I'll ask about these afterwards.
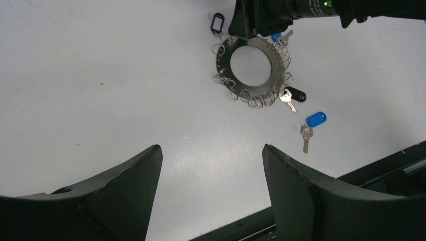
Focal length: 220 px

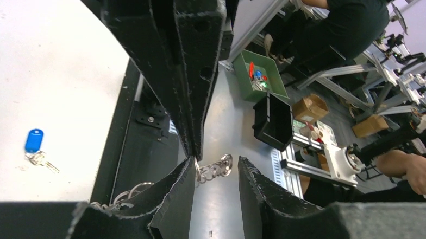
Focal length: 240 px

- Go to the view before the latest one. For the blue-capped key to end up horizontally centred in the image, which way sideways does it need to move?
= left
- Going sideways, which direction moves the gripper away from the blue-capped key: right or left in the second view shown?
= right
